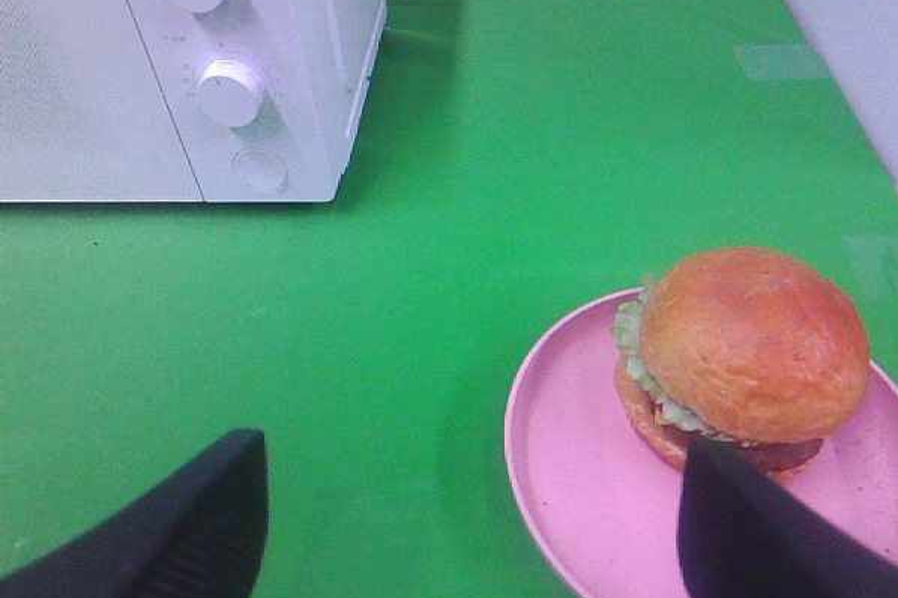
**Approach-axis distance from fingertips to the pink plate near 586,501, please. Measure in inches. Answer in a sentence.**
In the gripper's forward direction, the gap from the tips to the pink plate near 586,501 measures 8.7 inches.

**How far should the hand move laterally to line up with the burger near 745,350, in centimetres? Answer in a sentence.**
The left-right offset of the burger near 745,350 with respect to the end effector is 11.3 centimetres right.

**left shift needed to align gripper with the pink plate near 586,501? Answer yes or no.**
No.

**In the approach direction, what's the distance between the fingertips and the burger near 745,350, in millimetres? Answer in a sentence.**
Measured along the approach axis, the fingertips are short of the burger near 745,350 by 197 millimetres.

